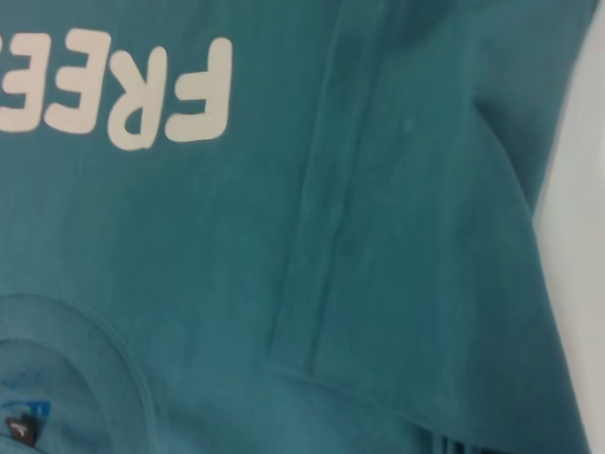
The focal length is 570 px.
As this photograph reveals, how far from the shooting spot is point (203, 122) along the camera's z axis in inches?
11.00

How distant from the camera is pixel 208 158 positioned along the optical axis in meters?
0.276

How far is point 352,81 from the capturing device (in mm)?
259

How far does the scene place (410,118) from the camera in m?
0.254

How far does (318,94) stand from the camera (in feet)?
0.868

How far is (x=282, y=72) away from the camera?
270mm

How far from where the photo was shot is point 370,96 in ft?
0.846

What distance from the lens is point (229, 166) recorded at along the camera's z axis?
0.273 metres
